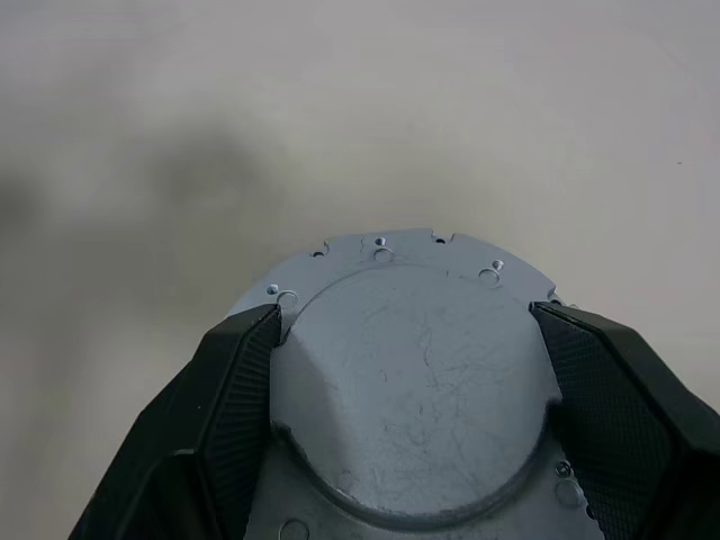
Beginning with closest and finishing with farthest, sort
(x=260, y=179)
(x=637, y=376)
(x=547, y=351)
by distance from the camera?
(x=637, y=376) < (x=547, y=351) < (x=260, y=179)

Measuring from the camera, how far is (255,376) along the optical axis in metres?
0.08

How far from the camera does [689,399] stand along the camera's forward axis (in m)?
0.06

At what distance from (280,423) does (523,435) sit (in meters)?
0.04

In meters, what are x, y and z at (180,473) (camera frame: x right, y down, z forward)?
(-0.022, 0.026, 0.057)

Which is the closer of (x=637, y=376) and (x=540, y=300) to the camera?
(x=637, y=376)

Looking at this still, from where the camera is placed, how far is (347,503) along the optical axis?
0.07 metres

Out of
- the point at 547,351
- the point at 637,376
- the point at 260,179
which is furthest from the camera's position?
the point at 260,179

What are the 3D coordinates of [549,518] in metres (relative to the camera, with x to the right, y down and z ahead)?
(0.033, 0.042, 0.074)

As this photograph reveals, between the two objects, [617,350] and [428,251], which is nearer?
[617,350]

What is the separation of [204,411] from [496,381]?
0.179 feet

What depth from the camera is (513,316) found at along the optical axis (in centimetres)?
9.6

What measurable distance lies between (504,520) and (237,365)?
5.1cm

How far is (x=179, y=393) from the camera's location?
0.06 m

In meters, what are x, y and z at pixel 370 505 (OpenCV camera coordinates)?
(0.003, 0.039, 0.072)

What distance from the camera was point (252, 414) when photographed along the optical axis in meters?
0.07

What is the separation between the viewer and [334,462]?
7.7 cm

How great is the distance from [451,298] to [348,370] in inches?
1.12

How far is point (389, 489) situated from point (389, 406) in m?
0.01

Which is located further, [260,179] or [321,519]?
[260,179]

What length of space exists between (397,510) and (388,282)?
1.84 inches

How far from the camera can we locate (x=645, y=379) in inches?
2.51

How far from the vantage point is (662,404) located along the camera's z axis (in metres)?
0.06
